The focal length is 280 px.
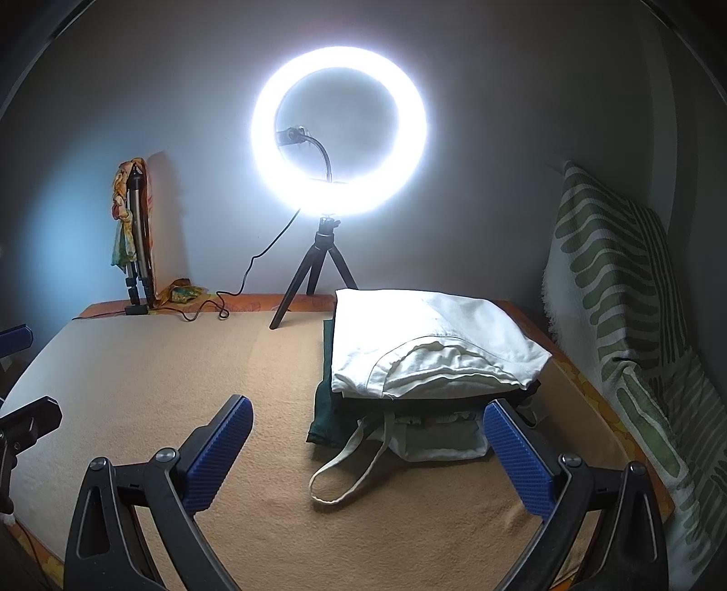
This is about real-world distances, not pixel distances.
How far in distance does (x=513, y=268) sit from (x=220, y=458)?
0.722 m

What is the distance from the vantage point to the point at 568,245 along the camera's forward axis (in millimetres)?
504

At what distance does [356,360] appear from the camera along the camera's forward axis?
0.296 meters

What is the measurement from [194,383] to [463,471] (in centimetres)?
38.7

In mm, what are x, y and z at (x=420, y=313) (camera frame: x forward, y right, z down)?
(372, 73, -3)

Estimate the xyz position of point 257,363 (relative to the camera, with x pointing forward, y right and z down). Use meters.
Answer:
(0.408, -0.169, 0.075)

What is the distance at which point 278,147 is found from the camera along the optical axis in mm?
357

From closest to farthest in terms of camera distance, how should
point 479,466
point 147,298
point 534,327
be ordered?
point 479,466, point 147,298, point 534,327

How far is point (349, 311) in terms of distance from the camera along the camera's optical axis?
0.383 meters

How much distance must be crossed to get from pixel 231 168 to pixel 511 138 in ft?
1.908

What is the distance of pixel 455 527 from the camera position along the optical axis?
223mm

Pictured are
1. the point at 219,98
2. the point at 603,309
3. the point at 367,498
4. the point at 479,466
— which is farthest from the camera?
the point at 603,309

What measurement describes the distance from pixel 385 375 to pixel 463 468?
15.7 centimetres

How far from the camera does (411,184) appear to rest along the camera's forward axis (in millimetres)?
509

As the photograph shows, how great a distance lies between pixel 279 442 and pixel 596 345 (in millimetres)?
603

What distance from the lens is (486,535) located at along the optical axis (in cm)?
21.0

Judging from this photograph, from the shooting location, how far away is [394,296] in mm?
411

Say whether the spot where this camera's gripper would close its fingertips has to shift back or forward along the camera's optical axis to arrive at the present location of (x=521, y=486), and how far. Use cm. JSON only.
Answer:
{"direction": "back", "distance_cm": 6.0}

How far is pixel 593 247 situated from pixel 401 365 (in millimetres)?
512

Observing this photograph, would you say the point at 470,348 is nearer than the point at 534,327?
Yes

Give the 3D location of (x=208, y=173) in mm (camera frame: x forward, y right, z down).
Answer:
(434, -310, -276)

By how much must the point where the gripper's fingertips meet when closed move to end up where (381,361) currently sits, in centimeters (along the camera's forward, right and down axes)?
(16.4, 1.5, 1.2)

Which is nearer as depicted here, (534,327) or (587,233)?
(587,233)

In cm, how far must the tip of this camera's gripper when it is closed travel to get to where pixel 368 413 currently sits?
16.8

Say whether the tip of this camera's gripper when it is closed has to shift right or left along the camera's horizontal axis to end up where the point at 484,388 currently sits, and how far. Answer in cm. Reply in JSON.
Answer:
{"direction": "right", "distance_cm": 13.2}

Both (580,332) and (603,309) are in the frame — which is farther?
(580,332)

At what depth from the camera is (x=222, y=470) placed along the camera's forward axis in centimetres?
7.5
